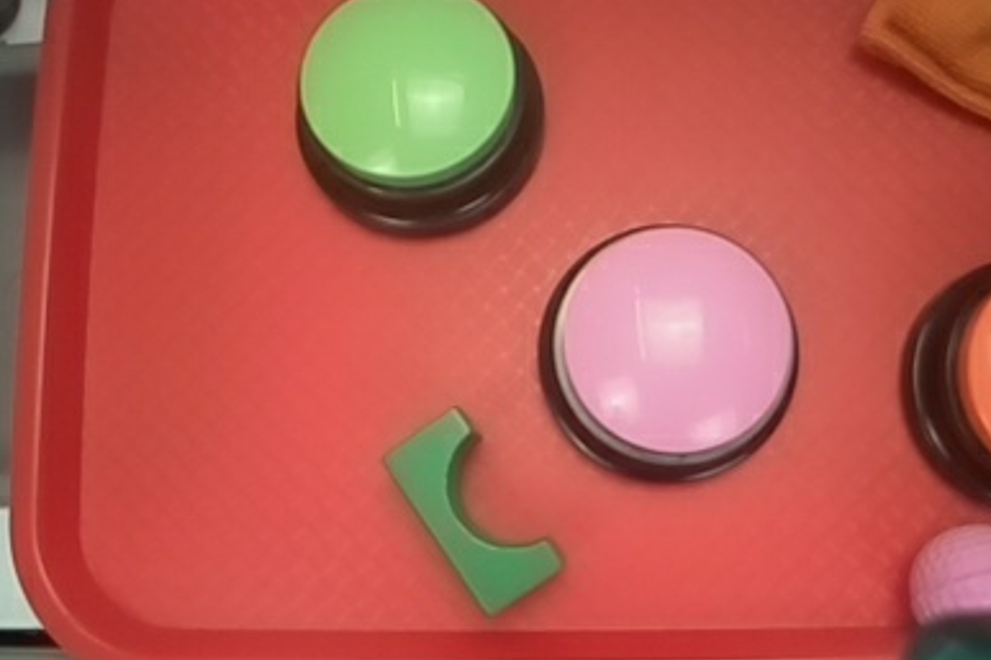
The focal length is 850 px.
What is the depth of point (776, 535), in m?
0.29
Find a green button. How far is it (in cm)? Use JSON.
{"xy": [414, 80], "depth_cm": 26.5}
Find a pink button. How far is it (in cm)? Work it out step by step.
Pixel: (676, 347)
Opposite edges: (671, 227), (671, 478)
Apparent span = 478 - 227 = 251 px
Real span: about 7.9 cm
Distance = focal length * real span / apparent span = 850 * 7.9 / 251 = 26.8 cm
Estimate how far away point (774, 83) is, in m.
0.30
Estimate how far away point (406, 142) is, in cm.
26.4
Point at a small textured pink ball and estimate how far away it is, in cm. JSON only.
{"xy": [979, 576], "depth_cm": 26.1}
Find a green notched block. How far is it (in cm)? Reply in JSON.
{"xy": [453, 527], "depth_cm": 26.8}
